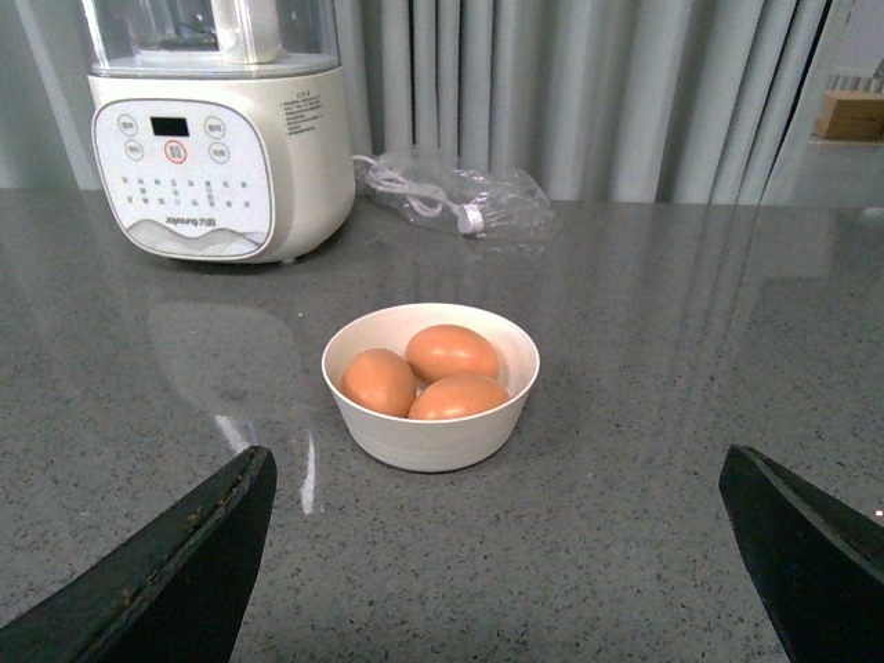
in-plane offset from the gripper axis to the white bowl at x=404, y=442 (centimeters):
left 2.7; down 10.7
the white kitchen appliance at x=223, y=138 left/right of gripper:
left
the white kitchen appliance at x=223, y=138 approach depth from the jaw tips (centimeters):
36.8
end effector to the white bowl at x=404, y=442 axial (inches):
5.1
